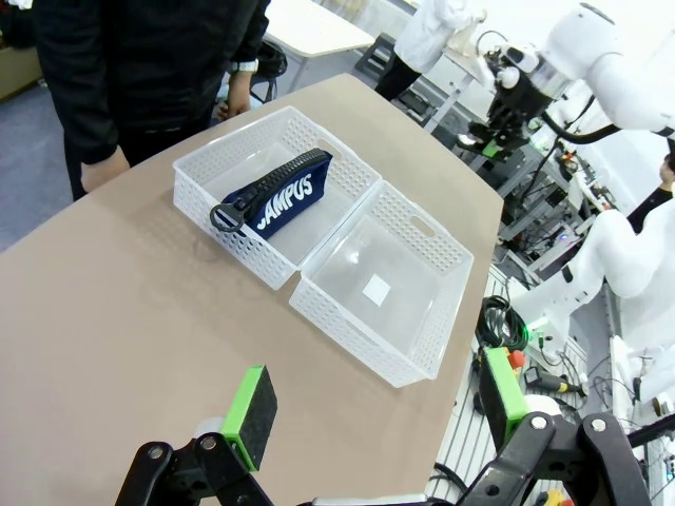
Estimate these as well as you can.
### Less than 1 metre from the camera: is that where the pouch at x=276, y=194 is?
Yes.

### Does pixel x=165, y=461 fall at a range of less than 0.13 metres from the camera?
Yes.

### From where this photo was taken, how far away is pixel x=351, y=425 in m? Digits only.
0.446

### How far are pixel x=320, y=408 and pixel x=526, y=458 from each other in m? Digits only.
0.396

### Along the viewing direction, how far away is pixel x=391, y=202 in m? Digits only.
0.662

### What's the camera depth reading for pixel x=320, y=408 in m? Digits only.
0.440

### Which one is farther, camera-wise: pixel x=399, y=179 or pixel x=526, y=458?
pixel x=399, y=179

